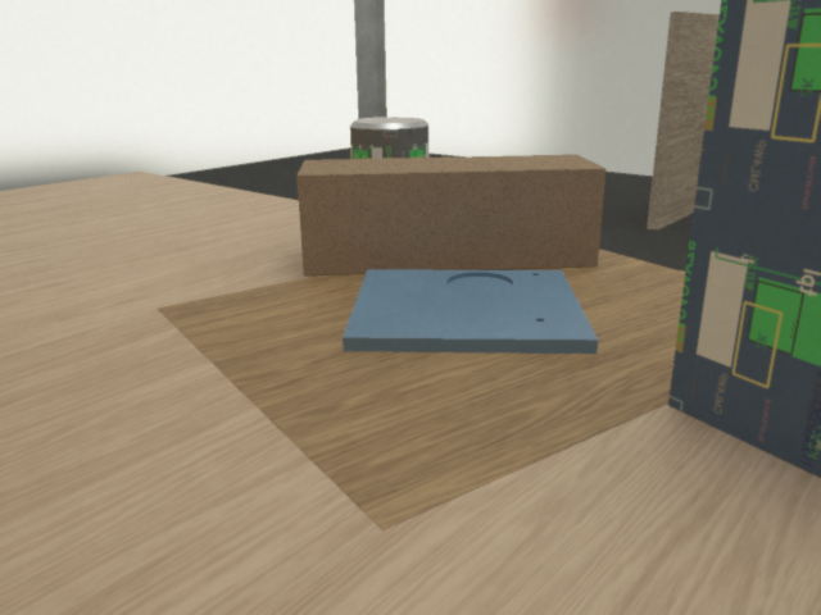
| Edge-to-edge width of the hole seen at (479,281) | 4.9 centimetres |
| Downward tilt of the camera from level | 20 degrees |
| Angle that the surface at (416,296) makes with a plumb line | 90 degrees |
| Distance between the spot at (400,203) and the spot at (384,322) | 14.1 centimetres |
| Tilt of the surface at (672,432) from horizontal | 0 degrees |
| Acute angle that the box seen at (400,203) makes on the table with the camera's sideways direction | 4 degrees |
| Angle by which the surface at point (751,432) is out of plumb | 0 degrees |
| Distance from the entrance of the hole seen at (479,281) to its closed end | 0.4 centimetres |
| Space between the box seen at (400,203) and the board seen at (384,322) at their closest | 1.8 centimetres |
